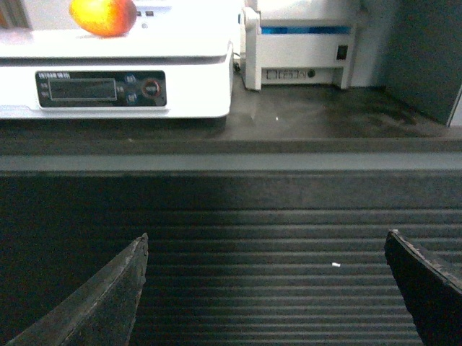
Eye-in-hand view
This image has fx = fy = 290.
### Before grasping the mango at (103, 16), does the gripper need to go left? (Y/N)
Y

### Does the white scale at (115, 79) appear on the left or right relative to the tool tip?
left

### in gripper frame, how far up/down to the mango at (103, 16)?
up 2.5 inches

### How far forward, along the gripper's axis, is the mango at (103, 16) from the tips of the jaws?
12.6 inches

